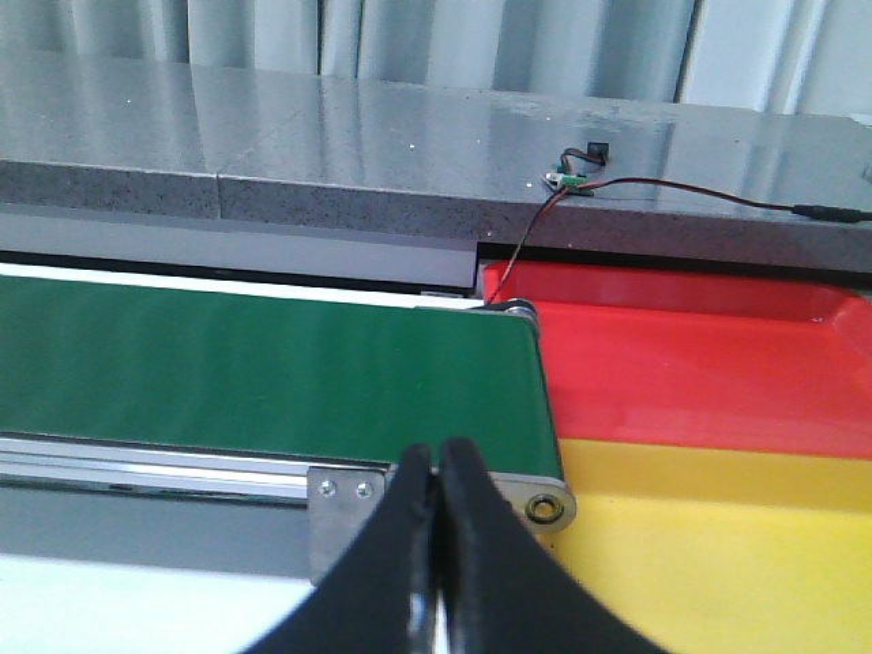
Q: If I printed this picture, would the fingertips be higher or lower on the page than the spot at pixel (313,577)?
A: higher
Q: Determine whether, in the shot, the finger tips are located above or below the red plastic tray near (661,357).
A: below
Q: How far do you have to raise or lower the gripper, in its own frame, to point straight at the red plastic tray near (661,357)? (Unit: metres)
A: down: 0.148
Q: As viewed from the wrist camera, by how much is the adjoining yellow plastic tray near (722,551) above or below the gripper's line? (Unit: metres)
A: down: 0.165
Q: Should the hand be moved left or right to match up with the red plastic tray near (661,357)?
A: right
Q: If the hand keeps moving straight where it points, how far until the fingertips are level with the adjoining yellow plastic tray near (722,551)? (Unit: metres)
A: 0.184
